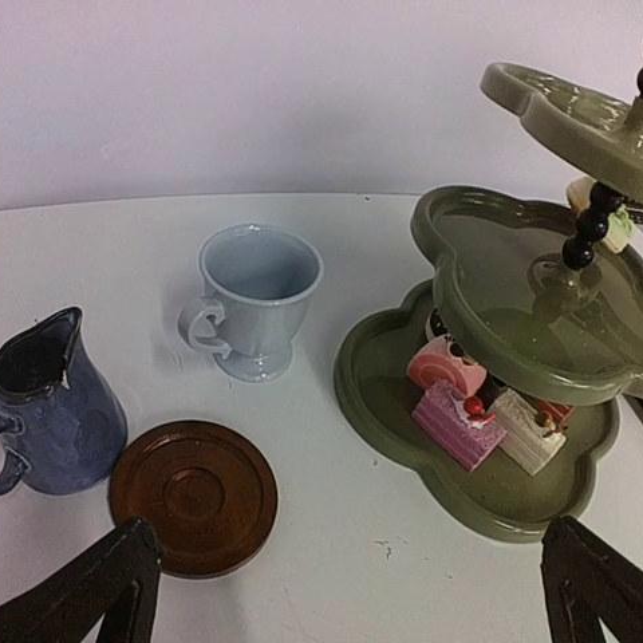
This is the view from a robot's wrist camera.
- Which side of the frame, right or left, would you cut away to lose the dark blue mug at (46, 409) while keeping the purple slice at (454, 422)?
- left
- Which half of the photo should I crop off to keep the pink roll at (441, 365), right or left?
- left
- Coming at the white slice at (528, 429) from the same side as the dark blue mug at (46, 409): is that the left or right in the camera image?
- left
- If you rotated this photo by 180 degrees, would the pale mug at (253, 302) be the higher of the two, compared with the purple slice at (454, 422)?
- no
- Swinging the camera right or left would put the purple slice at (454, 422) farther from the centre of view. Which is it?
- left
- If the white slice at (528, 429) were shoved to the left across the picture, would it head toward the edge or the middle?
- the middle
